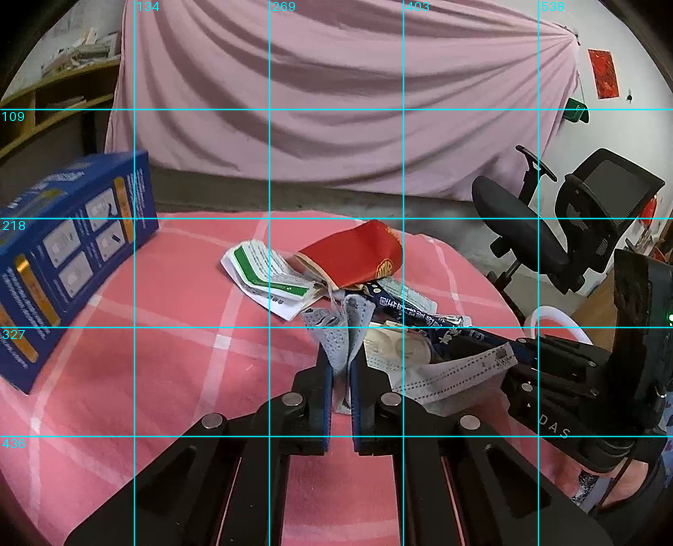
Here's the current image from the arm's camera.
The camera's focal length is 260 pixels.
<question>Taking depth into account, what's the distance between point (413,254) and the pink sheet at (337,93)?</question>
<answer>~73.4 cm.</answer>
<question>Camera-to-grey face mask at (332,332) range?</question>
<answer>~10.6 cm.</answer>
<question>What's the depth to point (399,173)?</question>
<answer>~92.5 cm.</answer>
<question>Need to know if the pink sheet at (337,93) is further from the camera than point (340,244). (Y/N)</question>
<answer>Y.</answer>
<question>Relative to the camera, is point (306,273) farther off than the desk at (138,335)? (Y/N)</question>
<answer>Y.</answer>
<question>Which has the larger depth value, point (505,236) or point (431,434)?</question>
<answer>Point (505,236).</answer>
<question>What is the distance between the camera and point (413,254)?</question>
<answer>~28.6 cm.</answer>
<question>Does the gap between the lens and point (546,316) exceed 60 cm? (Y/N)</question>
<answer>N.</answer>
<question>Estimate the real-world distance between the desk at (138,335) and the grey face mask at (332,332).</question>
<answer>~12.0 cm.</answer>
